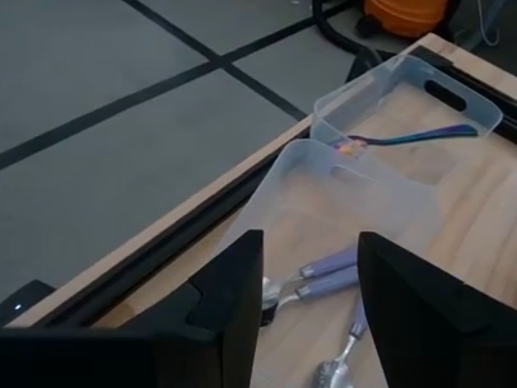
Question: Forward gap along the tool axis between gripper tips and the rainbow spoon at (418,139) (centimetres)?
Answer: 36.4

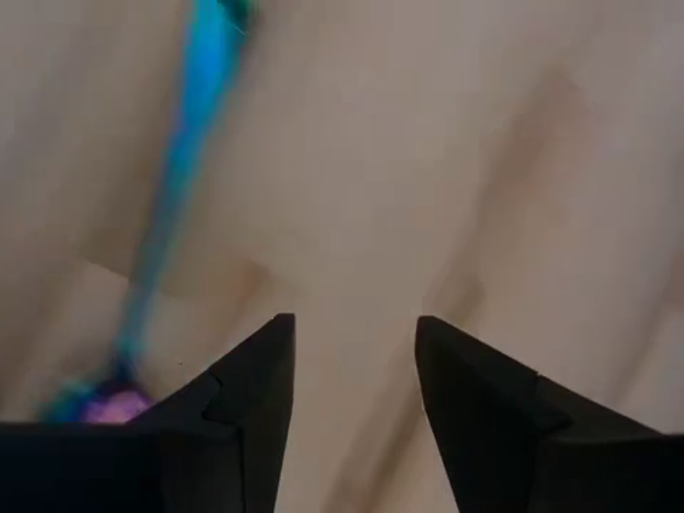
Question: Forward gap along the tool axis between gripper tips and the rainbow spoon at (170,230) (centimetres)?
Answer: 6.5

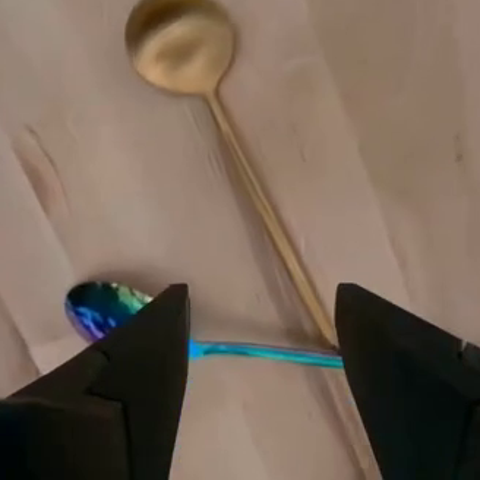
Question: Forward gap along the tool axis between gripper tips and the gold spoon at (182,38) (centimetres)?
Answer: 8.5

